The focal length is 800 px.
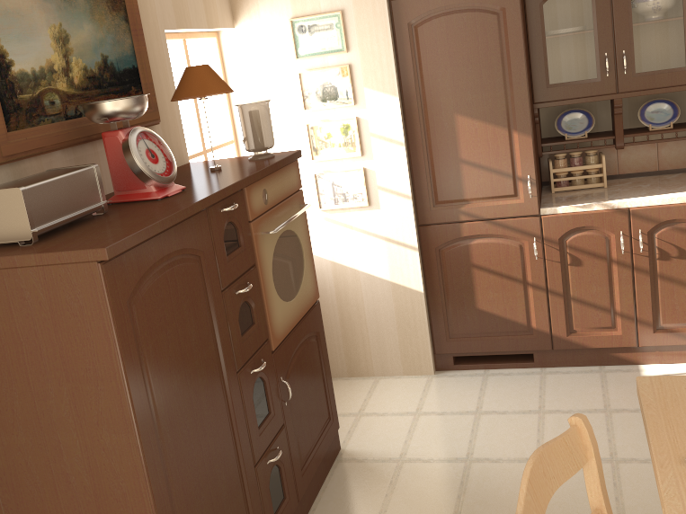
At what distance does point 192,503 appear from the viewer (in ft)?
7.27

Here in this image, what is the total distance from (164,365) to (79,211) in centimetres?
49

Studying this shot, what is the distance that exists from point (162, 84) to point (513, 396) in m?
2.16

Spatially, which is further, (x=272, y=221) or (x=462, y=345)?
(x=462, y=345)

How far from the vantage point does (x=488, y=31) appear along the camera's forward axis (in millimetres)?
3699

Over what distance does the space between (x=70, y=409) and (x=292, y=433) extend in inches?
44.9

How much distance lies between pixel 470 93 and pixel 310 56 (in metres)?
0.80

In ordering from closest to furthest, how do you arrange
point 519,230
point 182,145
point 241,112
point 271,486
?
point 271,486 < point 241,112 < point 182,145 < point 519,230

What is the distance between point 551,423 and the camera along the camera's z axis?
11.6 feet

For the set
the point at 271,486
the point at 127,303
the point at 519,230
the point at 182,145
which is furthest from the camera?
the point at 519,230

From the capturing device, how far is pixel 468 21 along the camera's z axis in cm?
371

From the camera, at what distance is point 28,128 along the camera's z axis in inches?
92.0

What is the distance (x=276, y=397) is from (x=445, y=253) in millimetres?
1511

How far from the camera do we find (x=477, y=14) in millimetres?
3691

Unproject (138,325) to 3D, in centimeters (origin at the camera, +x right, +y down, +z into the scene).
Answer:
(-51, 17, 201)

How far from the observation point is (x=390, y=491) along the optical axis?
10.4 ft

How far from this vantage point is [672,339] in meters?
3.88

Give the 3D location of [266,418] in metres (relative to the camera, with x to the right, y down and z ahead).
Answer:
(-0.27, 0.56, 2.78)

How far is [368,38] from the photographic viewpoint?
3.81m

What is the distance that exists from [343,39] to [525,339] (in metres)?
1.75

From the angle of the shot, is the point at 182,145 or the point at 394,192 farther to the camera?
the point at 394,192

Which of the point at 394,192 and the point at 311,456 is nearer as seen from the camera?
the point at 311,456

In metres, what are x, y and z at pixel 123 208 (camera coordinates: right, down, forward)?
(-0.66, -0.15, 2.40)
